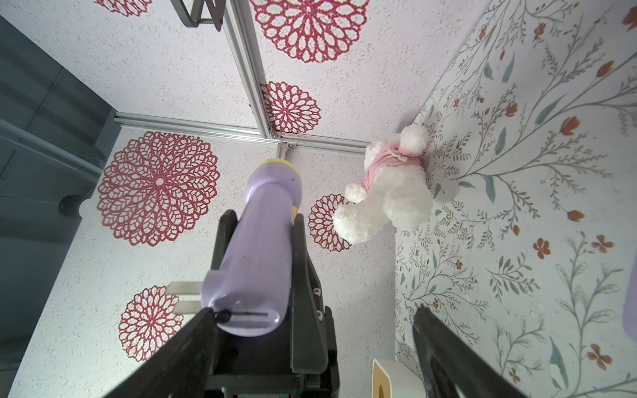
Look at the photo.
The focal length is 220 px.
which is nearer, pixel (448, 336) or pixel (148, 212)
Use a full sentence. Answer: Between pixel (448, 336) and pixel (148, 212), the one more in the foreground is pixel (448, 336).
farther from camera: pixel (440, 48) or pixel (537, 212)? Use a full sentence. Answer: Measured from the camera, the farther of pixel (440, 48) and pixel (537, 212) is pixel (440, 48).
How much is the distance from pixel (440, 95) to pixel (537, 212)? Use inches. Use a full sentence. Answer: The distance separating pixel (440, 95) and pixel (537, 212) is roughly 11.9 inches.
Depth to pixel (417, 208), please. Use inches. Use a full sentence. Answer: Pixel (417, 208) sits 13.2 inches from the camera.
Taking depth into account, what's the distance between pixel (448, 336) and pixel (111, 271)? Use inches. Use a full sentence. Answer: Measured point to point, pixel (448, 336) and pixel (111, 271) are 33.9 inches apart.
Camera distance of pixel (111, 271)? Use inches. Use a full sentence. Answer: The z-distance from the camera to pixel (111, 271) is 25.1 inches.
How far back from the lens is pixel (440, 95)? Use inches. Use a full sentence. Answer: From the viewpoint of this photo, pixel (440, 95) is 17.4 inches away.
